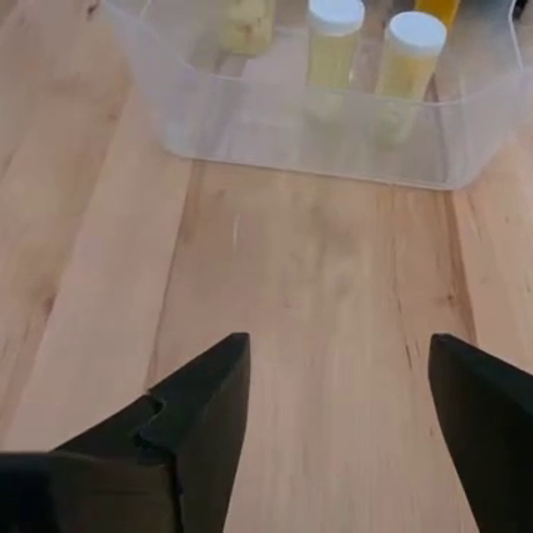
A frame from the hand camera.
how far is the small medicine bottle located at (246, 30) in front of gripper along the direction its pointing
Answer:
24.1 centimeters.
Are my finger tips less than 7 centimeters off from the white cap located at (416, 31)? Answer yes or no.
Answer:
No.
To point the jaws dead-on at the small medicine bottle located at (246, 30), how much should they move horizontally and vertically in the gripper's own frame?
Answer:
It's 4.5 centimeters to the left and 9.1 centimeters up.
